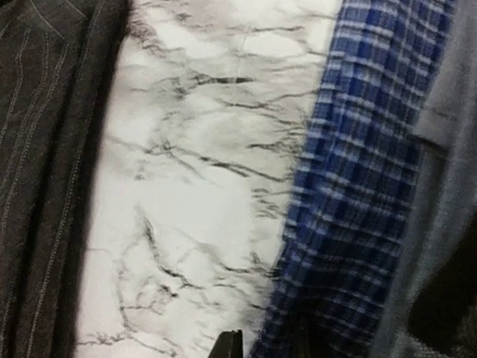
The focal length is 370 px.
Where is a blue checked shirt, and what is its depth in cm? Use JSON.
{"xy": [355, 177], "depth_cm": 8.1}
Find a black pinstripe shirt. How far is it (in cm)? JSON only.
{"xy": [15, 62], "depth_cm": 12.3}
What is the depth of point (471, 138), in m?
0.064
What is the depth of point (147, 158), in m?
0.126
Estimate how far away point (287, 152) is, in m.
0.114
